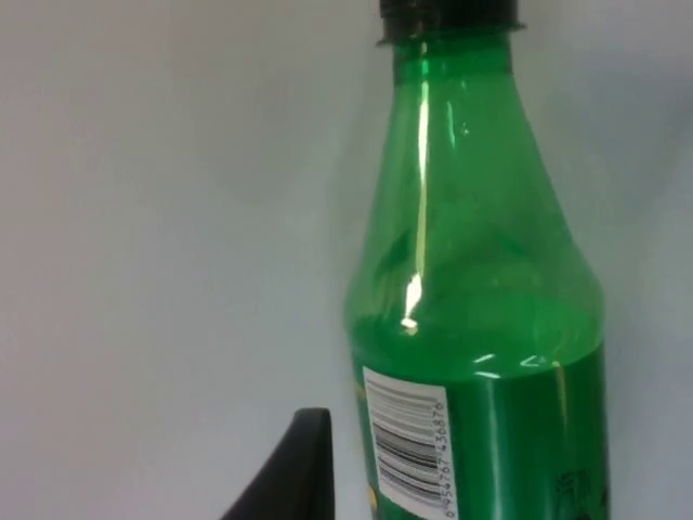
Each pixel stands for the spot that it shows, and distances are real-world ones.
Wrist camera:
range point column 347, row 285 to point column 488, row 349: 6.4 cm.
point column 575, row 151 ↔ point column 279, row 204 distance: 8.5 cm.
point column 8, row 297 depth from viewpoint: 19.6 cm.
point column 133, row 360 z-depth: 20.2 cm.
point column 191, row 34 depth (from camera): 17.8 cm.
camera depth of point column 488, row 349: 14.2 cm.
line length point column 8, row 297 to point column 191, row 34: 9.3 cm.
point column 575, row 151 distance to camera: 19.0 cm.
